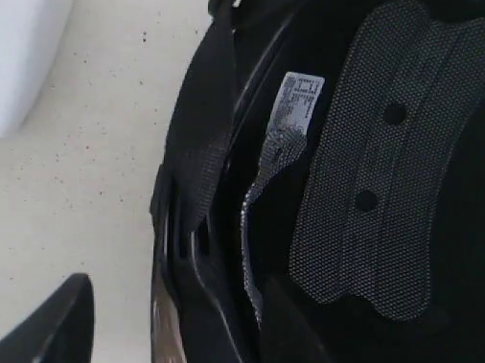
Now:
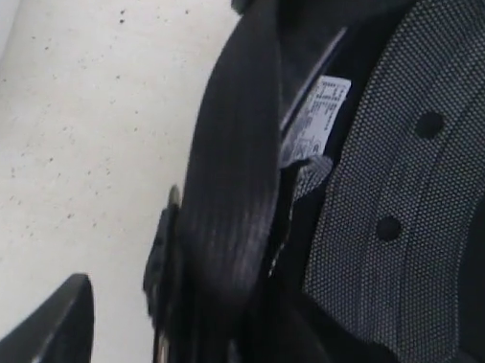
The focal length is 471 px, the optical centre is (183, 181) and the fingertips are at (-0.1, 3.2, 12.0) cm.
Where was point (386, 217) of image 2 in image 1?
[364, 191]
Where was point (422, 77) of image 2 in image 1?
[382, 73]
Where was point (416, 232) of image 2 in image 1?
[390, 203]
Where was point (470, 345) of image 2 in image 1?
[439, 299]
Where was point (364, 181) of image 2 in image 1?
[342, 160]
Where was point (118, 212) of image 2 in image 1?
[140, 190]
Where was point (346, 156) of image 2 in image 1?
[324, 139]
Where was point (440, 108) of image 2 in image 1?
[402, 99]
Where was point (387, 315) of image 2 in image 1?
[366, 272]
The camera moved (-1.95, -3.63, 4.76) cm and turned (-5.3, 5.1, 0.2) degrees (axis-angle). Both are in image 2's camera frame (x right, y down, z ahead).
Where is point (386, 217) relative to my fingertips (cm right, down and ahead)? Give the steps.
In image 1: (364, 191)
Lens distortion: small
Corrected for the turn = (364, 191) rotated by (5.3, -5.1, -0.2) degrees = (318, 147)
Disparity in y = 147 − 217 = -70 px
Pixels from centre = 147 − 181 = -34 px
Depth = (focal length × move down − pixels from centre × move ahead) ÷ disparity = (471 × (-3.63) − (-34) × 4.76) ÷ (-70) = (-1709.73 − (-161.84)) ÷ (-70) = -1547.89 ÷ (-70) = 22.1 cm
Right of the camera = (x − centre x) × depth ÷ focal length = (386 − 183) × 22.1 ÷ 471 = 9.5 cm
Down from the camera = (y − centre y) × depth ÷ focal length = (217 − 181) × 22.1 ÷ 471 = 1.7 cm
Offset = (right, down, depth) − fingertips = (9.5, 1.7, 22.1) − (-0.1, 3.2, 12.0) = (9.6, -1.5, 10.1) cm
If I closed now, would that point be between the fingertips? no
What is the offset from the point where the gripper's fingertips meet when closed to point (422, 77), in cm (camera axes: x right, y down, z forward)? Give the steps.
In image 1: (382, 73)
Lens distortion: small
Corrected for the turn = (382, 73) rotated by (5.3, -5.1, -0.2) degrees = (338, 30)
Disparity in x = 338 − 422 = -84 px
Pixels from centre = 338 − 183 = 155 px
Depth = (focal length × move right − pixels from centre × move ahead) ÷ disparity = (471 × (-1.95) − 155 × 4.76) ÷ (-84) = (-918.45 − 737.8) ÷ (-84) = -1656.25 ÷ (-84) = 19.7 cm
Right of the camera ≈ 9.8 cm
Down from the camera ≈ -4.3 cm
Offset = (right, down, depth) − fingertips = (9.8, -4.3, 19.7) − (-0.1, 3.2, 12.0) = (9.9, -7.5, 7.7) cm
If I closed now, would that point be between the fingertips? no
